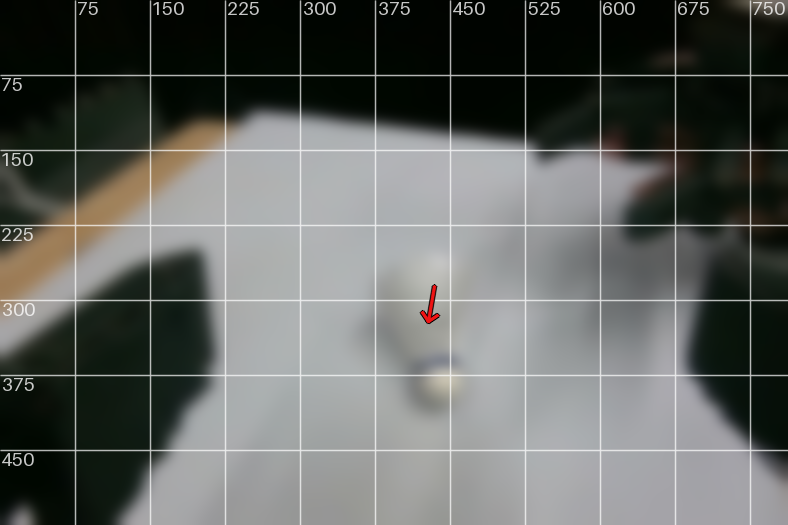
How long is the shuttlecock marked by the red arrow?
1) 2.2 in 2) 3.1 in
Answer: 2)
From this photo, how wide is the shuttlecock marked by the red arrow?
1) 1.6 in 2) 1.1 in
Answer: 1)
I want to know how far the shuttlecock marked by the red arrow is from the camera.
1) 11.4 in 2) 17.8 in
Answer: 1)
